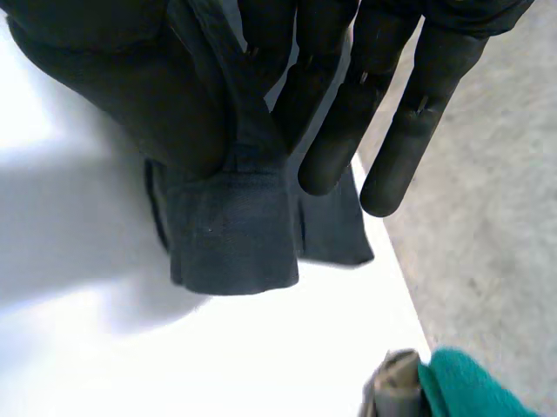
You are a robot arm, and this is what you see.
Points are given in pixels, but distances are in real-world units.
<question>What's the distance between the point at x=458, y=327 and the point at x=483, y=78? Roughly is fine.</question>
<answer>399 millimeters</answer>
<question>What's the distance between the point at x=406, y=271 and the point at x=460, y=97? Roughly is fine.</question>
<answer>300 millimeters</answer>
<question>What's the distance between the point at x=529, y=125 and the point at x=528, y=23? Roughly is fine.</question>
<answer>147 millimeters</answer>
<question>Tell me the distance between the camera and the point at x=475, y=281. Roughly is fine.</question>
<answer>542 millimeters</answer>
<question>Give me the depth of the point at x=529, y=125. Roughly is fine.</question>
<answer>492 millimeters</answer>
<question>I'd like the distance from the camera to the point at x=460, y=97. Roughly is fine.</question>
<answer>543 millimeters</answer>
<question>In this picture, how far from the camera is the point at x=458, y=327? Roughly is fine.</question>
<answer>558 millimeters</answer>
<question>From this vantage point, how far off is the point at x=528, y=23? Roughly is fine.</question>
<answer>492 millimeters</answer>
